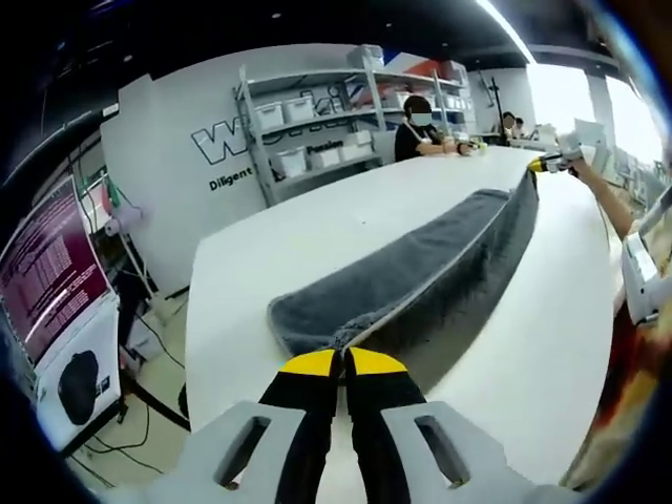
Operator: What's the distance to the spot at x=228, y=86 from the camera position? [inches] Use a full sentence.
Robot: In this image, the depth of the spot at x=228, y=86 is roughly 73 in.
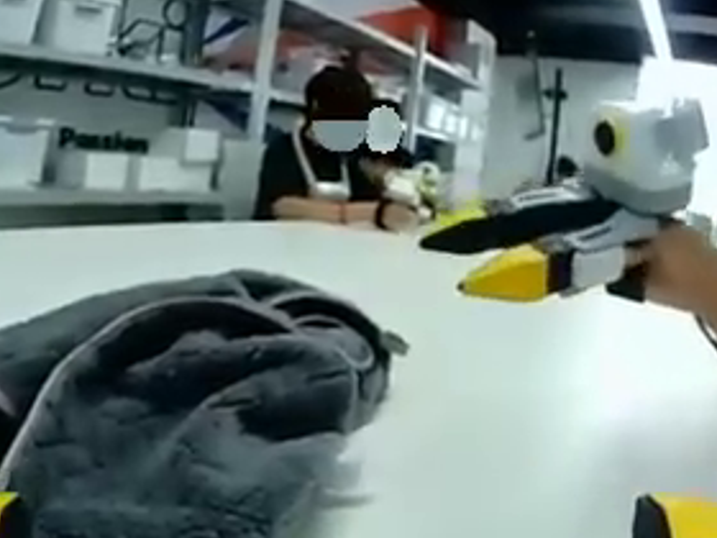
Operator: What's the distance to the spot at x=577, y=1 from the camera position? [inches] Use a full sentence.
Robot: In this image, the depth of the spot at x=577, y=1 is roughly 186 in.
